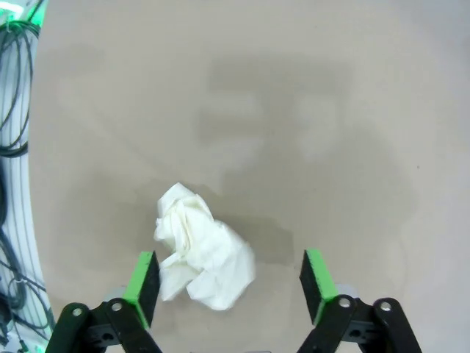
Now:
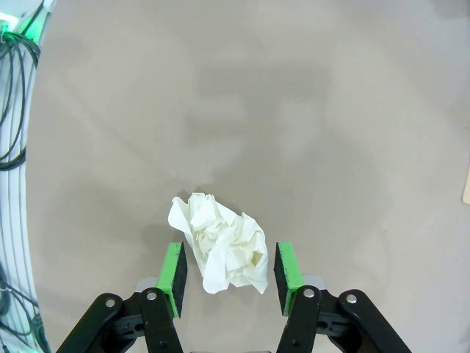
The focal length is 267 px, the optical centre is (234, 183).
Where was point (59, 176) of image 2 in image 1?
[61, 134]
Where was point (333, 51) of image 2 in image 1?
out of view
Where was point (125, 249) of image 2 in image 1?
[131, 206]
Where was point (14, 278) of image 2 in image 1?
[29, 269]
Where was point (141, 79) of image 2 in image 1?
[143, 25]
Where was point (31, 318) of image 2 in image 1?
[47, 309]
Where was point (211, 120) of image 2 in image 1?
[217, 55]
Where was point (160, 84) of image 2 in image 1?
[163, 27]
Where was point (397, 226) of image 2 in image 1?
[430, 166]
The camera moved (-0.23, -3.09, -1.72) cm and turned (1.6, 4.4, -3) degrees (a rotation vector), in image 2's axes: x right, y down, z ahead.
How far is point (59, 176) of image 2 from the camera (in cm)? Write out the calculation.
In image 1: (61, 134)
Lens distortion: too large to triangulate
Estimated depth ~ 16.5 cm
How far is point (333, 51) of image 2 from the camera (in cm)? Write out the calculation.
In image 1: out of view, so can't triangulate
Estimated depth ~ 14.6 cm
